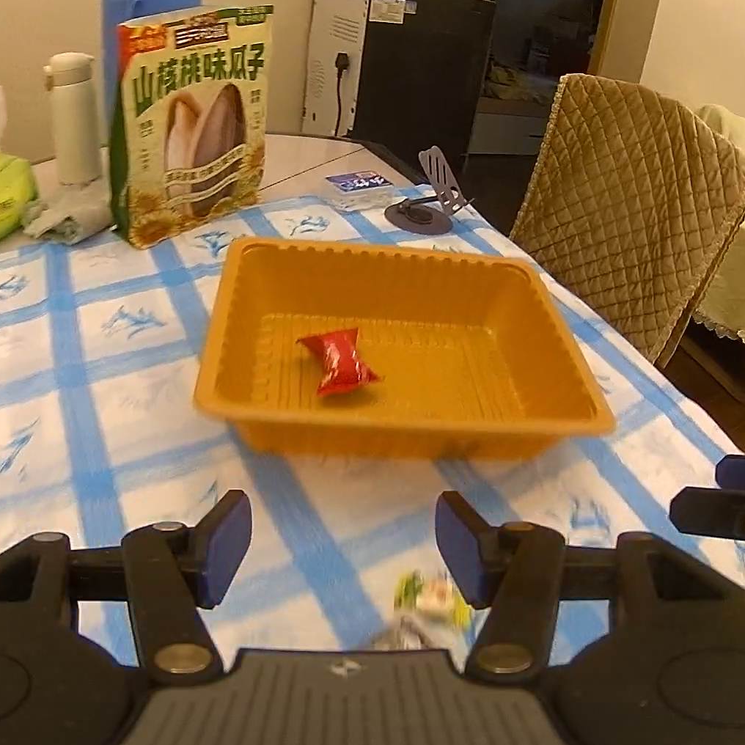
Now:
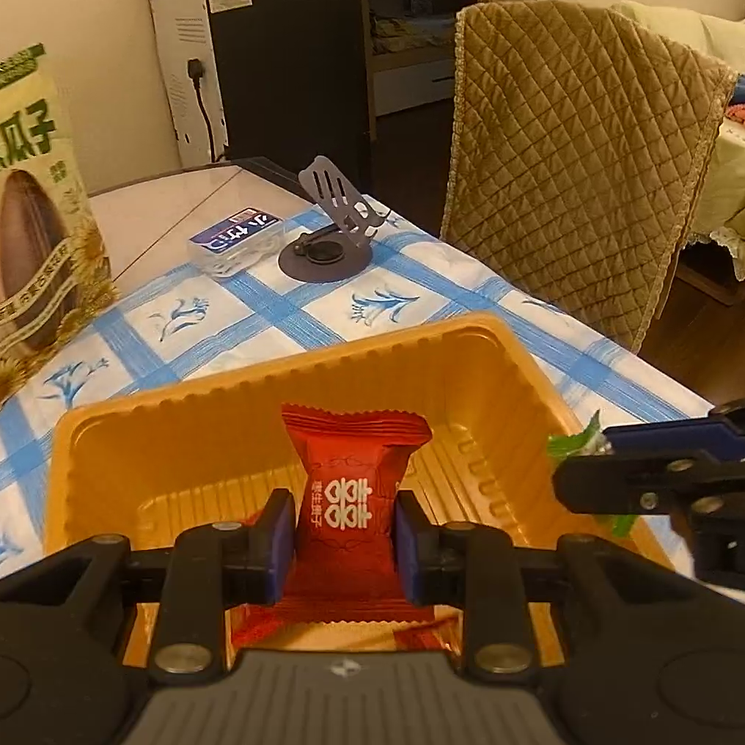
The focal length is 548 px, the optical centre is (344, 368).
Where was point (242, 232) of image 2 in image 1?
[364, 184]
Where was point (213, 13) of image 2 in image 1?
[370, 21]
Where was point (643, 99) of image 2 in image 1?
[687, 178]
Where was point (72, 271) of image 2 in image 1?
[238, 169]
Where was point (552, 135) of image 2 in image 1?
[611, 191]
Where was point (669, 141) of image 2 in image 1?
[700, 216]
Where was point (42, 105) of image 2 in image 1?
[260, 47]
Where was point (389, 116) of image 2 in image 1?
[481, 156]
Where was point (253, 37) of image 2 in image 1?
[395, 50]
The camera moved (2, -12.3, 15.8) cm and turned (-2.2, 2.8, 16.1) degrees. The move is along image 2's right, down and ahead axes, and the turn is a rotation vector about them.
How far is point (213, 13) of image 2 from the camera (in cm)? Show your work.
Same point in image 1: (370, 21)
Lens distortion: too large to triangulate
Depth by eye ≈ 68.4 cm
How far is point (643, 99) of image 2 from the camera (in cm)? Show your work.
Same point in image 1: (687, 178)
Lens distortion: too large to triangulate
Depth by eye ≈ 58.6 cm
